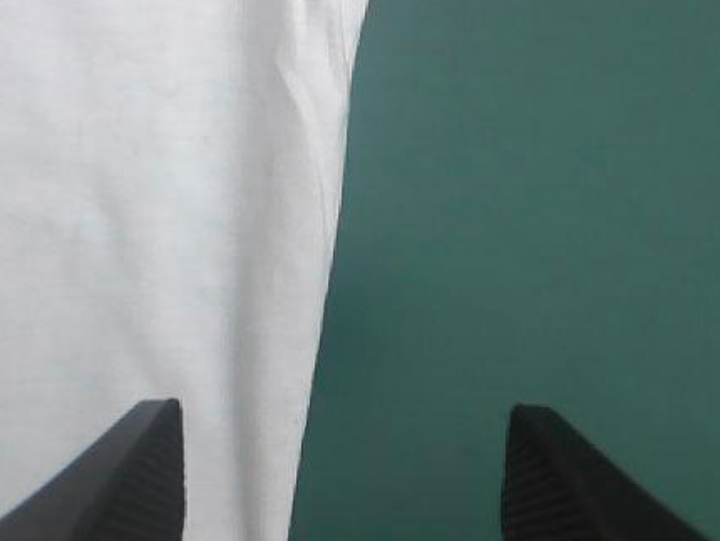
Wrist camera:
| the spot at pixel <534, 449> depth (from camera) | 11 centimetres |
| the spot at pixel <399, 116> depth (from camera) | 23 centimetres |
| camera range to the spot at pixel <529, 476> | 11 centimetres |
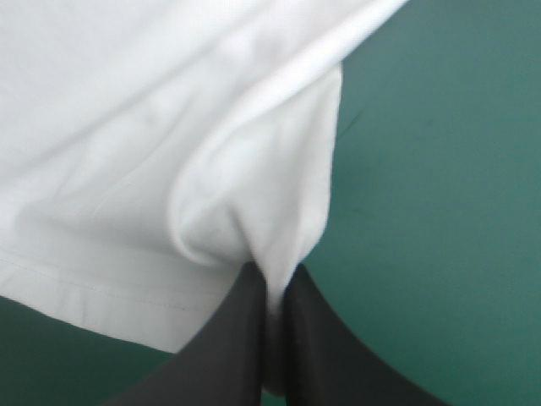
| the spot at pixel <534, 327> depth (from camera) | 24 centimetres |
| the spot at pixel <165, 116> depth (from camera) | 21 centimetres |
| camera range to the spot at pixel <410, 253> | 23 centimetres |
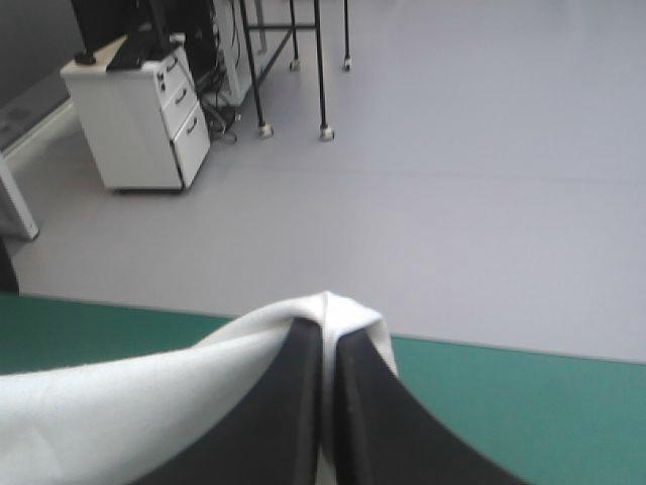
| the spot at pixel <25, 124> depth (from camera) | 296 centimetres |
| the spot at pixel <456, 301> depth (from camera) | 173 centimetres |
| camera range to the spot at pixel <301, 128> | 285 centimetres |
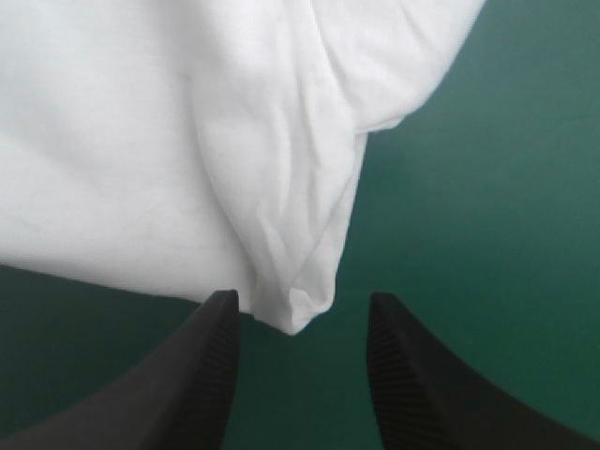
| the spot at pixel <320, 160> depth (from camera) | 13 centimetres |
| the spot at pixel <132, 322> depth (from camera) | 16 centimetres |
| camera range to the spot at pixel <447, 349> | 9 centimetres |
